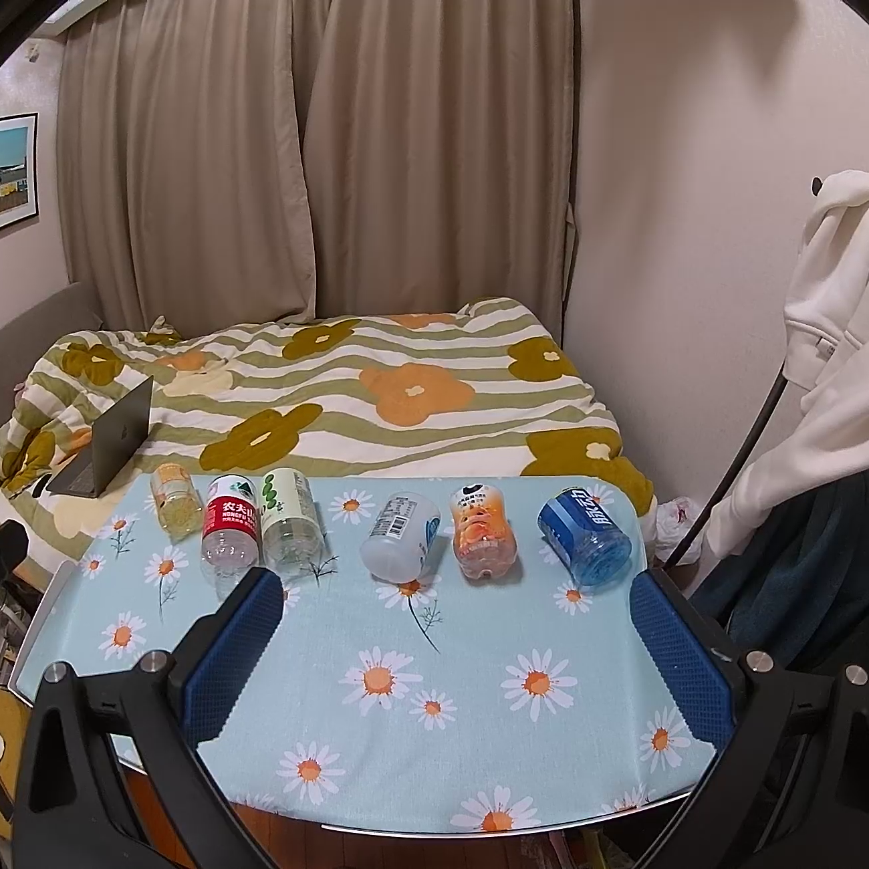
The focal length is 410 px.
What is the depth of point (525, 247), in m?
1.46
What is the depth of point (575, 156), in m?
1.20
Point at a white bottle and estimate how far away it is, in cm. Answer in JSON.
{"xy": [395, 550], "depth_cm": 36.3}
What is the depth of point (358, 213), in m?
1.33
